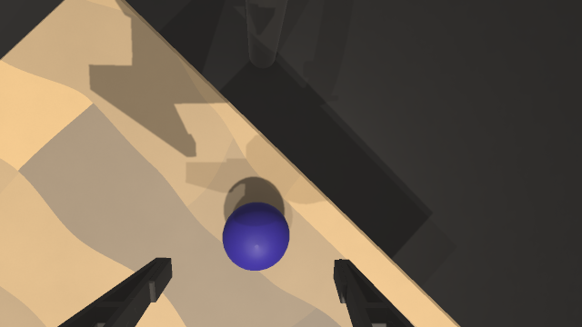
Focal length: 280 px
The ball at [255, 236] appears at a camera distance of 0.147 metres.
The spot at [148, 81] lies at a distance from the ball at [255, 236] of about 0.117 metres.
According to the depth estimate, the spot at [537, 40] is 1.084 metres from the camera.
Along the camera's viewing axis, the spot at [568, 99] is 1.114 metres out.
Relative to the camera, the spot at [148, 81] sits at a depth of 0.173 metres.
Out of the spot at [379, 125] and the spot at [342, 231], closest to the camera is the spot at [342, 231].
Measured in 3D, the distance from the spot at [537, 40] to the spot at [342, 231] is 1.392 metres.
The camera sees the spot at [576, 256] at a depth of 1.152 metres.
